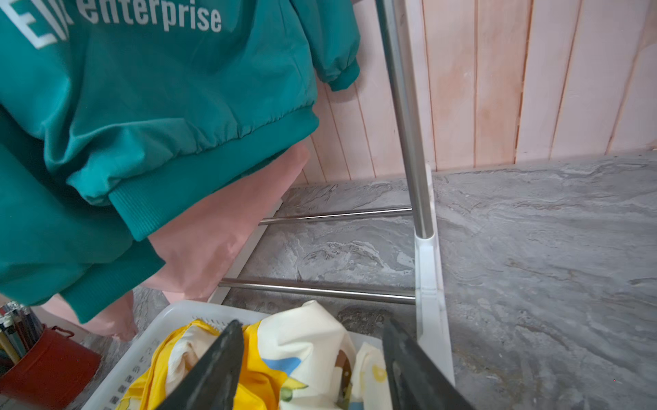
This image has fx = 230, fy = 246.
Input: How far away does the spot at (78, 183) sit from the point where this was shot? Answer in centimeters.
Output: 15.4
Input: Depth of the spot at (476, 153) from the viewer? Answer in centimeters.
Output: 46.3
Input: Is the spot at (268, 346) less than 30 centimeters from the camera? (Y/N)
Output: Y.
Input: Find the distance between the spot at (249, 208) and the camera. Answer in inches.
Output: 16.3
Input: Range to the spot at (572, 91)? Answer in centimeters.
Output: 35.8
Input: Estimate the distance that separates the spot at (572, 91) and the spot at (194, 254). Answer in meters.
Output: 0.635
